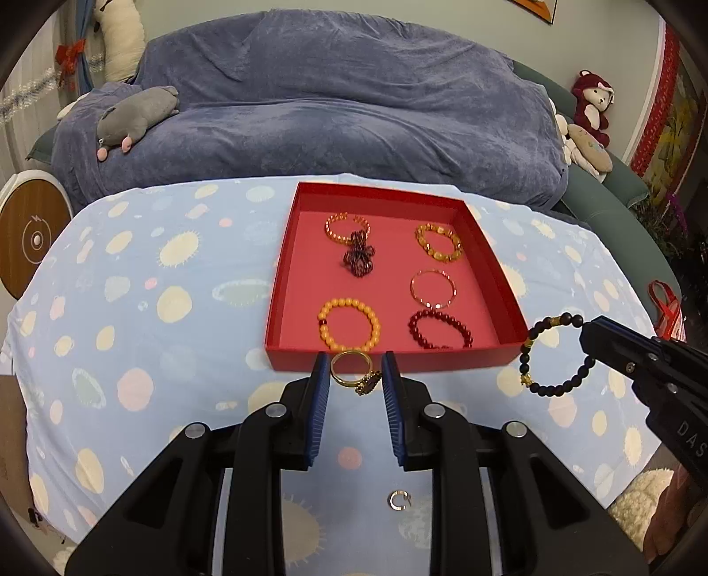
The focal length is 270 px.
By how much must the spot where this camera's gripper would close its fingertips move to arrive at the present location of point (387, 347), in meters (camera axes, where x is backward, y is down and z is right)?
(-0.125, 0.022, 0.032)

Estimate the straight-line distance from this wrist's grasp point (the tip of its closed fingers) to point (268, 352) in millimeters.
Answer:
90

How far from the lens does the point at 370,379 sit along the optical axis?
124 mm

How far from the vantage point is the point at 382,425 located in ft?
0.682

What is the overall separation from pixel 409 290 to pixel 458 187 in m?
0.771

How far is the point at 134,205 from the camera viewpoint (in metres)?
0.360

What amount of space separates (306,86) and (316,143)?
0.448m

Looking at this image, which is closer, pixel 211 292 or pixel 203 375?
pixel 203 375

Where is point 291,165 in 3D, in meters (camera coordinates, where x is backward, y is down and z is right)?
(-0.778, -0.384, -0.198)

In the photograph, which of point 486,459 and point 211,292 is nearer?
point 486,459

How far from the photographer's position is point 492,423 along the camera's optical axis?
21.3 cm

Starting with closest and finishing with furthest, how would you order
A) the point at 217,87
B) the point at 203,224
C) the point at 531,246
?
1. the point at 203,224
2. the point at 531,246
3. the point at 217,87

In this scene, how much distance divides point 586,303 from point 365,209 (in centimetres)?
40.1

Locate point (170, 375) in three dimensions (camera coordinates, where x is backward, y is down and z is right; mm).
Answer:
(-204, 83, -174)

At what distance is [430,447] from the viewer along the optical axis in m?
0.066

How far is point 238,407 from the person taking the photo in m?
0.200

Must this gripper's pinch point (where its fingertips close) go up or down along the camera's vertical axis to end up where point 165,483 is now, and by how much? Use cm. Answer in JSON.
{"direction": "down", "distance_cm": 1.7}

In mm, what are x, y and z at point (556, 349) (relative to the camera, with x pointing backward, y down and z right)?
(-271, 79, 259)

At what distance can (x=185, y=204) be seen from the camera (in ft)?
1.207

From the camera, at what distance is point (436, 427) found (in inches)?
2.75

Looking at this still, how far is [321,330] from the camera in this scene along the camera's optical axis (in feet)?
0.833

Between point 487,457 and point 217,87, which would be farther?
point 217,87

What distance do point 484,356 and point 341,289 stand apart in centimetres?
16.3

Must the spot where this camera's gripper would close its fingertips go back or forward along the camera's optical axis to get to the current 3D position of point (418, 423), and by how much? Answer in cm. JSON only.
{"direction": "back", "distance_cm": 5.6}

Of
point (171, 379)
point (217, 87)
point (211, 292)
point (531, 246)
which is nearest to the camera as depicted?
point (171, 379)

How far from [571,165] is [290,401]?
1.709 meters

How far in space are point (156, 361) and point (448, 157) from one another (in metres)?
0.967
